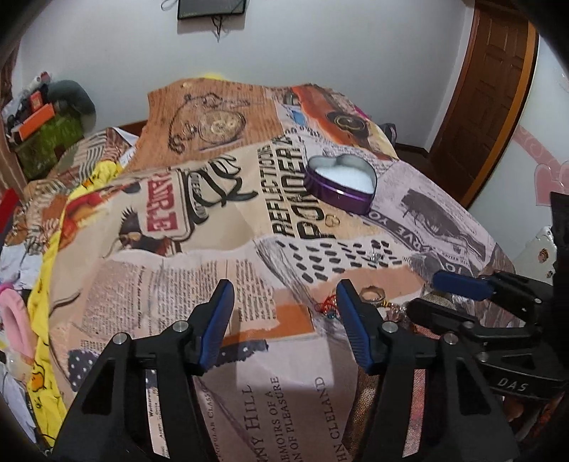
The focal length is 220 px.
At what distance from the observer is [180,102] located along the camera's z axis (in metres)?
0.494

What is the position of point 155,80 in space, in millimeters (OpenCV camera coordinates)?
(-836, -957, 978)

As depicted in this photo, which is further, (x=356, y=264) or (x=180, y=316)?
(x=356, y=264)

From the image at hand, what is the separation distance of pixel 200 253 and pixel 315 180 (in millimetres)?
163

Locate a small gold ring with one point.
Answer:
(333,220)

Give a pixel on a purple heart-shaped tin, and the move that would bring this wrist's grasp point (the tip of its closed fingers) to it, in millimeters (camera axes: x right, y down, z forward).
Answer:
(340, 183), offset (66, -89, 122)

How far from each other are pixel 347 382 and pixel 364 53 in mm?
1765

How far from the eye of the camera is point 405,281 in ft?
0.601

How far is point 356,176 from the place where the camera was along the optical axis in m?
0.280

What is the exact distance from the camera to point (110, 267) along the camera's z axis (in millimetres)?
168

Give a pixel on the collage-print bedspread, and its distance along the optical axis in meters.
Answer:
(213, 220), 0.239 meters

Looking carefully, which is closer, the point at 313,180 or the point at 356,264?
the point at 356,264

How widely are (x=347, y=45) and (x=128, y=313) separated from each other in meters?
1.710

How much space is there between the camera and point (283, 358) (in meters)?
0.123

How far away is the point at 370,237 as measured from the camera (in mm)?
236

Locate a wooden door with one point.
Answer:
[491,92]

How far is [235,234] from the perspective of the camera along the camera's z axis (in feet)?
0.722

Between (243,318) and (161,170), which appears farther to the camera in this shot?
(161,170)

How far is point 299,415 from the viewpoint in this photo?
9.8 cm

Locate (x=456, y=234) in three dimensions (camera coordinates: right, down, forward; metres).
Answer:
(0.261, 0.008, 0.258)

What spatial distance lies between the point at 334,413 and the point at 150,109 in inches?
30.67
